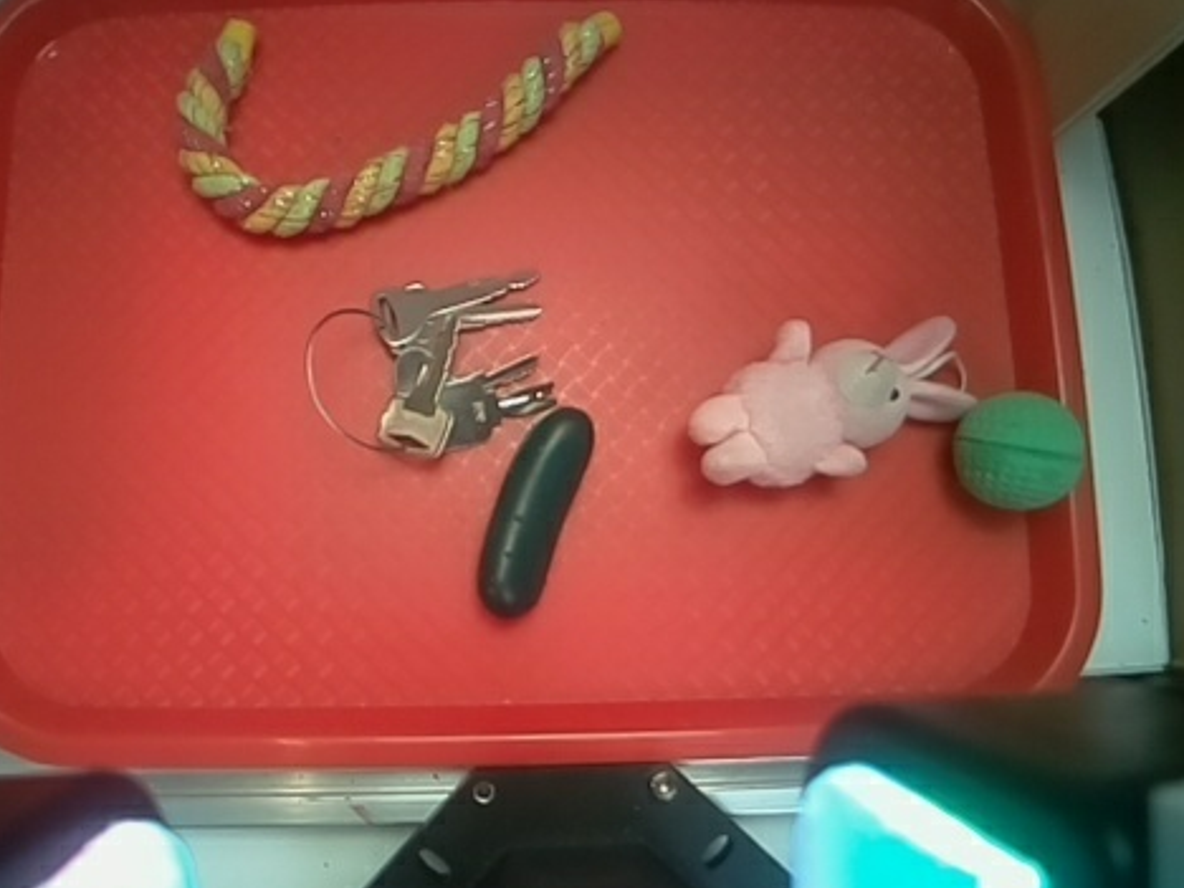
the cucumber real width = 0.023 m
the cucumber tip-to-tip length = 0.071 m
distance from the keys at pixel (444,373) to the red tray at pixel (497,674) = 0.105 m
